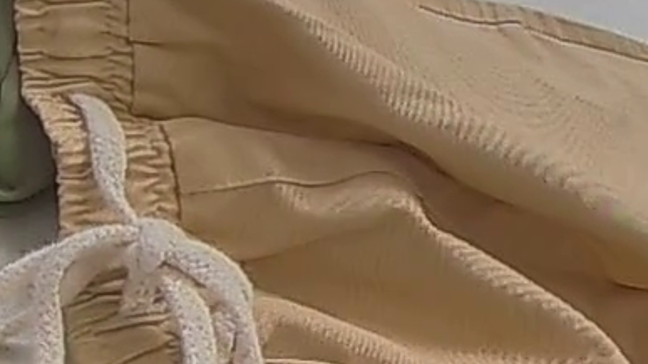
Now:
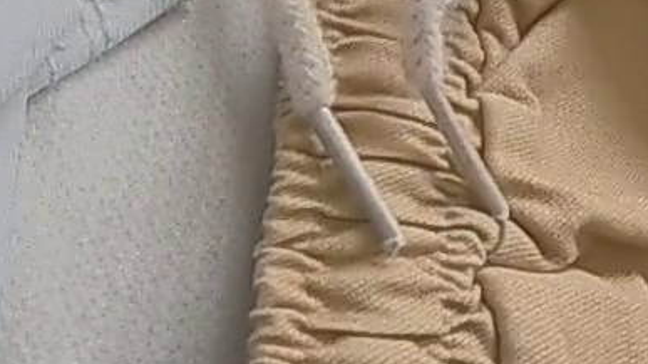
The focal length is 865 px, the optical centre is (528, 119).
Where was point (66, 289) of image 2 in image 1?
out of view
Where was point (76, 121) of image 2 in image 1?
out of view
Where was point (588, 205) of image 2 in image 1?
out of view
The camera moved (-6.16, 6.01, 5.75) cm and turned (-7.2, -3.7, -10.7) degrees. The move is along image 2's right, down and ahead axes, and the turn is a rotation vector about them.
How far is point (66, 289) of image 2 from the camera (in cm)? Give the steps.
Same point in image 1: out of view, so can't triangulate
Estimated depth ≈ 8.7 cm
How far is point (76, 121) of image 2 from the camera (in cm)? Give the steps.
Same point in image 1: out of view, so can't triangulate
Estimated depth ≈ 9.6 cm
